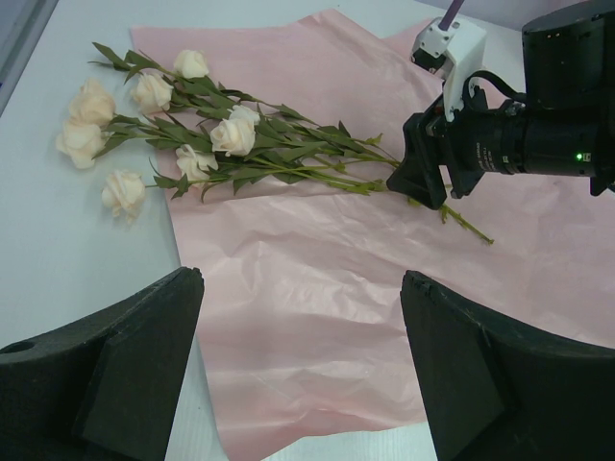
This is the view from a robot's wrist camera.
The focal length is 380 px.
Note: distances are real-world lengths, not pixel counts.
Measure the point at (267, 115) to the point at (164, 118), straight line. about 11.8 cm
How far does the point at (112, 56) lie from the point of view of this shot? about 42.2 cm
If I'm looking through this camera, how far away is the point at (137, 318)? about 9.4 cm
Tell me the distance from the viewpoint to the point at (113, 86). about 42.2 cm
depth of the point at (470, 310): about 9.9 cm
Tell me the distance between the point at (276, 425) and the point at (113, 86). about 39.4 cm
